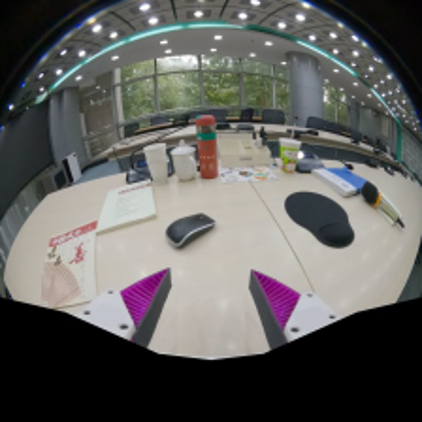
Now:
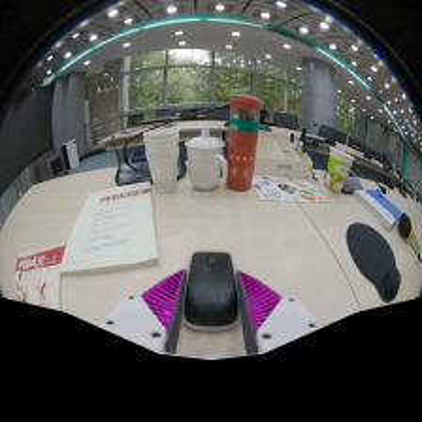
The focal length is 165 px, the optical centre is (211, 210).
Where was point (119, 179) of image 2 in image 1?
[129, 180]
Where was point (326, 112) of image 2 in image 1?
[313, 103]
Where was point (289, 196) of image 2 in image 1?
[244, 179]
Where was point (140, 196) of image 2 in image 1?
[145, 188]
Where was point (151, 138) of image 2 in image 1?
[148, 151]
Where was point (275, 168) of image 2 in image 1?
[238, 161]
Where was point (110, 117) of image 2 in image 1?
[106, 129]
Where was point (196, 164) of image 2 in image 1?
[179, 165]
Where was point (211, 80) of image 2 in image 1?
[201, 83]
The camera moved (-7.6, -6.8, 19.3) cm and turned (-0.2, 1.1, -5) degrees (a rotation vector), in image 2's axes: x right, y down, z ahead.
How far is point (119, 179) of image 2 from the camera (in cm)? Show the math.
Match in image 1: (129, 180)
Lens distortion: too large to triangulate
Depth by eye ≈ 40.1 cm
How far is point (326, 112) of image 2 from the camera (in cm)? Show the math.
Match in image 1: (313, 103)
Lens distortion: too large to triangulate
Depth by eye ≈ 265.1 cm
